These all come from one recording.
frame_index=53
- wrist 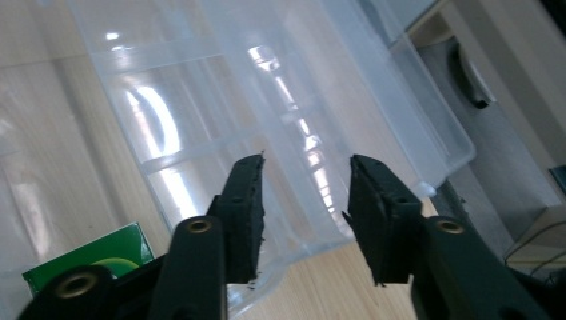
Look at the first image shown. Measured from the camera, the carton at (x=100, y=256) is 0.209 m away.
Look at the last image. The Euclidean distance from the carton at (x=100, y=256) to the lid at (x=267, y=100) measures 0.273 m.
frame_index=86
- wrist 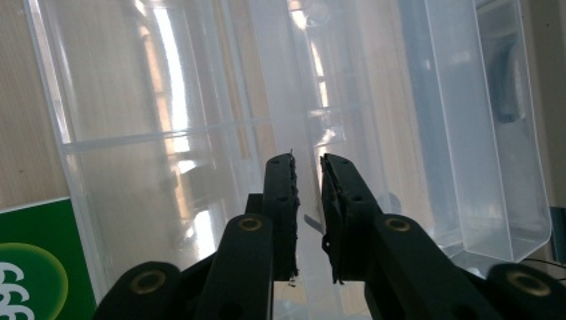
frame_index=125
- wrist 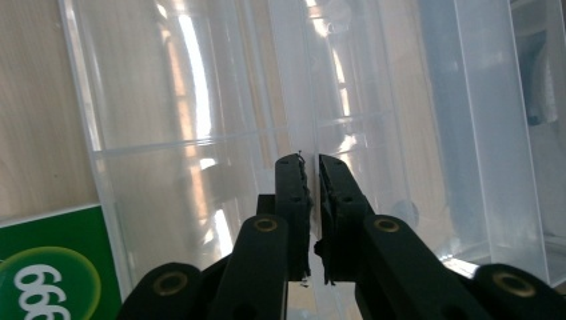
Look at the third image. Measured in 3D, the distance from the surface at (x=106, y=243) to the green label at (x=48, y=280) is 0.032 m.
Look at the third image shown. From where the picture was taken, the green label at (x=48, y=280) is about 0.156 m away.
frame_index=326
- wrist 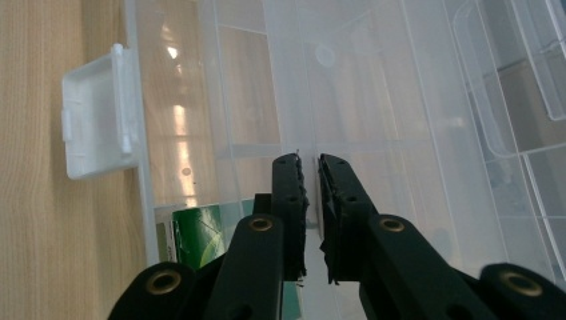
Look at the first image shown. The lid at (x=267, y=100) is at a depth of 0.406 m.
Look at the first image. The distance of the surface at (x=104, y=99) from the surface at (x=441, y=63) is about 1.771 m.
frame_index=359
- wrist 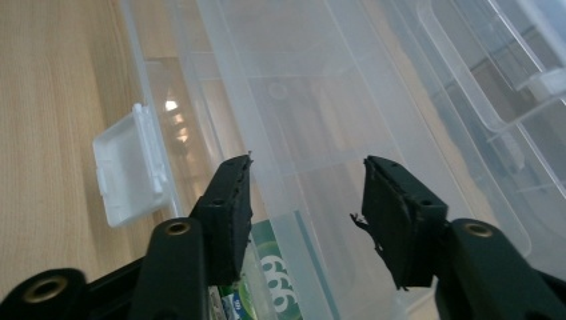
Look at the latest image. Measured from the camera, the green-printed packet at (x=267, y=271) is 0.195 m away.
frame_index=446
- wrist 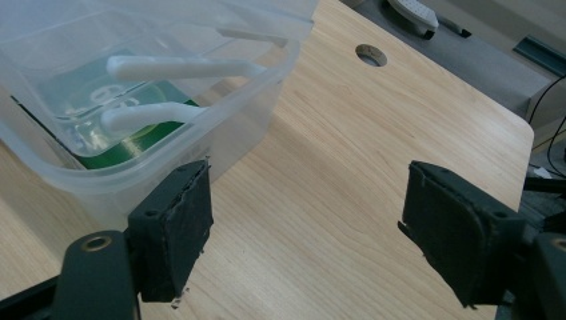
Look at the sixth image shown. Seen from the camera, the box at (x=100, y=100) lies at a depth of 0.175 m.
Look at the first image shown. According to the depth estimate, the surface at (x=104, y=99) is 0.323 m from the camera.
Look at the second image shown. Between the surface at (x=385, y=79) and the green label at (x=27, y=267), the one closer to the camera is the green label at (x=27, y=267).
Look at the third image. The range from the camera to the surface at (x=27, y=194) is 0.216 m.
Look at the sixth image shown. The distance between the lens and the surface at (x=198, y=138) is 0.167 m.
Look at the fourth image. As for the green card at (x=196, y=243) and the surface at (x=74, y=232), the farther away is the surface at (x=74, y=232).
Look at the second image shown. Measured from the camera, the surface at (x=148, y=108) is 0.253 m away.
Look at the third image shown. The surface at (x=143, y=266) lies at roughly 0.244 m from the camera.
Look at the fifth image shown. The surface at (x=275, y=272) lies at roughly 0.196 m from the camera.
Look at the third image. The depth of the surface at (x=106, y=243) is 0.167 m.
